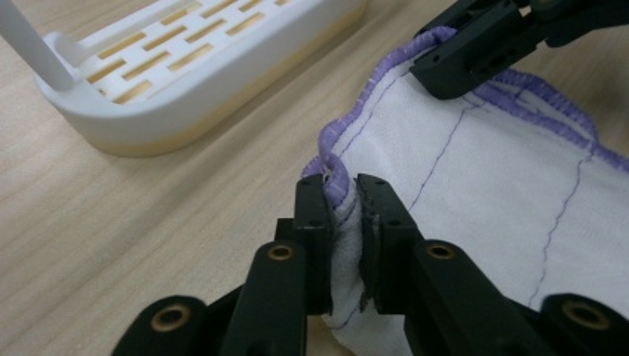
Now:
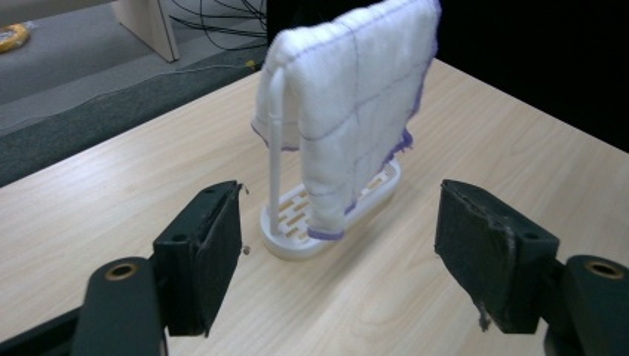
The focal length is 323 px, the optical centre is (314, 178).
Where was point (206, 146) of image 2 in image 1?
out of view
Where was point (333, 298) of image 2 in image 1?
[223, 229]
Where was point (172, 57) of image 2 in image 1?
out of view
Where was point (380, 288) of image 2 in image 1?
hidden
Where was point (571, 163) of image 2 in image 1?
out of view
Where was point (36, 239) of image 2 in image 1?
out of view
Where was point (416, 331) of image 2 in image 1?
hidden
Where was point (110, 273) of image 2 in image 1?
on the gripper
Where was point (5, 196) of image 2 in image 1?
out of view
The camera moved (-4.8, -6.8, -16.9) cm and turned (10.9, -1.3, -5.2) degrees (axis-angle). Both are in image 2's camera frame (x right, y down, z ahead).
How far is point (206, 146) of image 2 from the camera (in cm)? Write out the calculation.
Match in image 1: out of view, so can't triangulate
Depth by eye: about 38.0 cm
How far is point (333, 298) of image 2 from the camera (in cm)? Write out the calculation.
Match in image 1: (223, 229)
Lens distortion: small
Without the rotation = (223, 229) rotated by (-10.9, 1.3, 5.2) degrees = (219, 285)
Disparity in x = 219 - 333 = -114 px
Pixels from centre = 219 - 314 = -95 px
Depth = (focal length * move right - pixels from centre * move ahead) / disparity = (323 * (-4.8) - (-95) * (-16.9)) / (-114) = (-1550.4 - 1605.5) / (-114) = -3155.9 / (-114) = 27.7 cm
